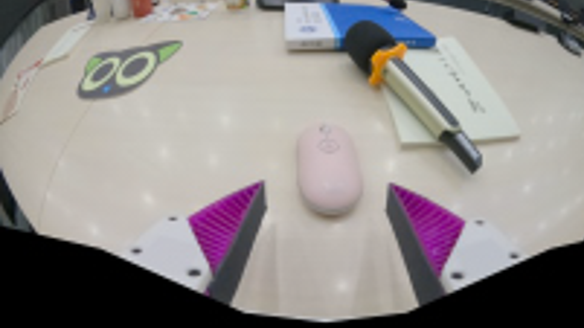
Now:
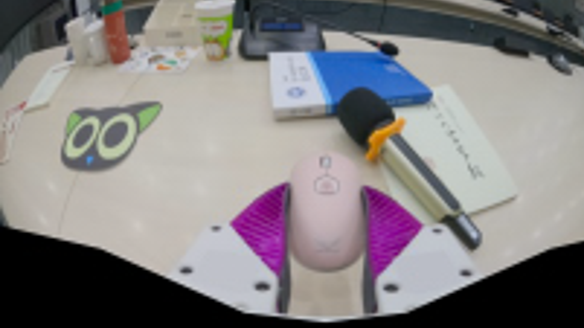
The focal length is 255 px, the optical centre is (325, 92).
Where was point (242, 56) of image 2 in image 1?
[260, 7]
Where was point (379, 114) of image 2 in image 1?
[382, 40]
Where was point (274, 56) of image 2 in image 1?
[290, 5]
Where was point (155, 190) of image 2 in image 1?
[169, 105]
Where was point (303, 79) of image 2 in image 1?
[315, 21]
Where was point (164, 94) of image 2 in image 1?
[184, 35]
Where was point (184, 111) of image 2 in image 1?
[203, 47]
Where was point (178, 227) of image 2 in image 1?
[186, 134]
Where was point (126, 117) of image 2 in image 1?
[146, 54]
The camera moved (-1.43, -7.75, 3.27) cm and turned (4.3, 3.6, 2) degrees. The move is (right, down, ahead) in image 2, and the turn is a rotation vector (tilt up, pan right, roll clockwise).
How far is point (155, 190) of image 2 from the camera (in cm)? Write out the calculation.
In image 1: (169, 105)
Lens distortion: too large to triangulate
Estimated depth ≈ 25.1 cm
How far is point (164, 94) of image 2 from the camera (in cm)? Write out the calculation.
In image 1: (184, 35)
Lens distortion: too large to triangulate
Estimated depth ≈ 42.0 cm
